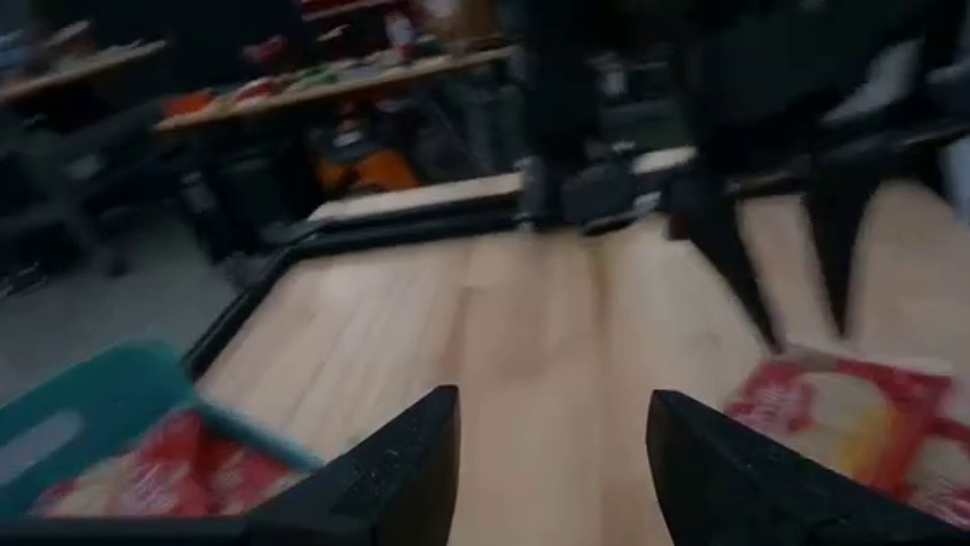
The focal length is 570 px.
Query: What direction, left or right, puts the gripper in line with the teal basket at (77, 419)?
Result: Left.
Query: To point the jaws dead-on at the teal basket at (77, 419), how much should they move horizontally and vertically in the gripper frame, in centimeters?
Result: Left: 28.9 cm, down: 12.7 cm.
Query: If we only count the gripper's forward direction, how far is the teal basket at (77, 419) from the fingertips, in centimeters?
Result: 21.5 cm.
